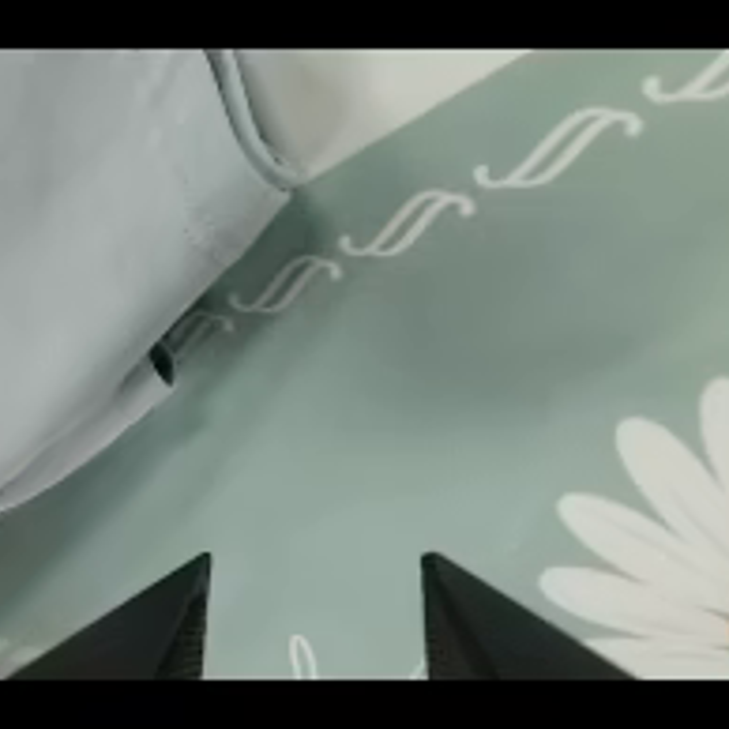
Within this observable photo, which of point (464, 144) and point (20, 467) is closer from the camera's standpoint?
point (464, 144)

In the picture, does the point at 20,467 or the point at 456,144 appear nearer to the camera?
the point at 456,144

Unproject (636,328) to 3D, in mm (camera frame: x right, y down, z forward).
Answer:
(54, -7, 176)

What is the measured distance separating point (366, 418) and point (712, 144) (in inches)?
3.69

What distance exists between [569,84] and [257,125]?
7.2 centimetres

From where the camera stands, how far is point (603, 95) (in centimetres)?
16.8

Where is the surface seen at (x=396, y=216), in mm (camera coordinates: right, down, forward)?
(7, -33, 192)

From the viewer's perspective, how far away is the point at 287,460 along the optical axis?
223 mm

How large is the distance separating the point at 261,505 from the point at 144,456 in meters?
0.042

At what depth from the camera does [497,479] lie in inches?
7.79

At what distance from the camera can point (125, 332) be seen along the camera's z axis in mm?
234

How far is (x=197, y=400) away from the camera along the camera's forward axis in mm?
233

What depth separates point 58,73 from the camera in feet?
0.731

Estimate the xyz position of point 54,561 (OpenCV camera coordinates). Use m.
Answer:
(-0.105, 0.067, 0.282)

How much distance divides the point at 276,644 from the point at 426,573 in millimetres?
79

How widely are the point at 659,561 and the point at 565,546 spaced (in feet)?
0.065

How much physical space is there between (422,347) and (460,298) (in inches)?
0.58

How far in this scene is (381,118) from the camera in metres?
0.189

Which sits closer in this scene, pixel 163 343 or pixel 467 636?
pixel 467 636

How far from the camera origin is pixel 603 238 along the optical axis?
0.174 meters

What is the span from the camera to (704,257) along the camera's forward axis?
0.167m
